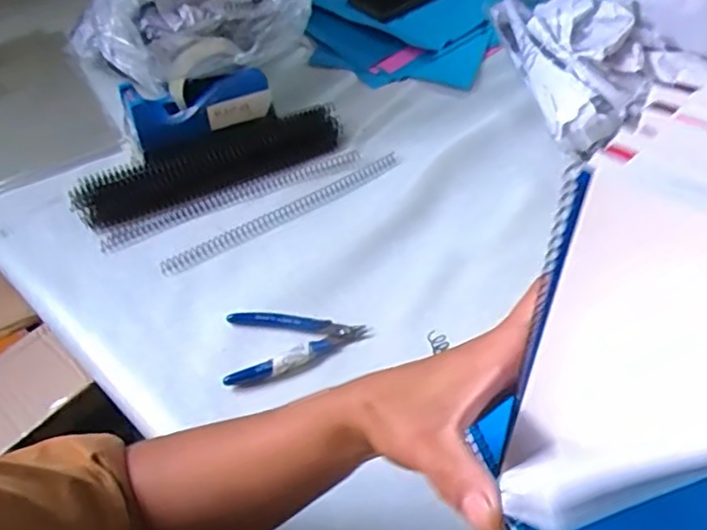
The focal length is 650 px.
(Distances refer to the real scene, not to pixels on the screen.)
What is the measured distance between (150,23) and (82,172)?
180 millimetres

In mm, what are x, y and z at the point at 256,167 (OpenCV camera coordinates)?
(-104, -105, 703)

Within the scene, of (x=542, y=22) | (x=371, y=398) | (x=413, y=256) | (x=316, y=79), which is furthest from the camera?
(x=316, y=79)

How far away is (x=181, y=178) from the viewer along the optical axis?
0.689 meters

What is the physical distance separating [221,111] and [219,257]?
0.174m

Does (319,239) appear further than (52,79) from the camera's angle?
No

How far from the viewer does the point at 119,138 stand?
743 mm

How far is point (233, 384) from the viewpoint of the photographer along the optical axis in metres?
0.539

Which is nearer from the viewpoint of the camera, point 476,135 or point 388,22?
point 476,135

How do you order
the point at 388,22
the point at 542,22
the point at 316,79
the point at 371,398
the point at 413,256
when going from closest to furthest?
the point at 371,398 < the point at 413,256 < the point at 542,22 < the point at 316,79 < the point at 388,22

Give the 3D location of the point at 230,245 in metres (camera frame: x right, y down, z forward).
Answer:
(-0.122, -0.020, 0.647)

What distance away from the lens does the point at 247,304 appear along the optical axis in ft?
1.925

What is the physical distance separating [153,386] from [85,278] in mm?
144

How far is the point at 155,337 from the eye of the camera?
580mm

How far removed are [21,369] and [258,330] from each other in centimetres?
29.4

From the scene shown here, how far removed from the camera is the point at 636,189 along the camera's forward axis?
173mm

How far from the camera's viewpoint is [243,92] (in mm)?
699

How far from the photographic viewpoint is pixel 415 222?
0.666 metres

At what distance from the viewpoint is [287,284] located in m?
0.603

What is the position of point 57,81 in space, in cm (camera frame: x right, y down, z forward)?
(-38.0, -23.5, 83.7)

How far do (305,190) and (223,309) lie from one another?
0.171 m

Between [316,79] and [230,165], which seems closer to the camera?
[230,165]

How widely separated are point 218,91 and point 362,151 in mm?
166
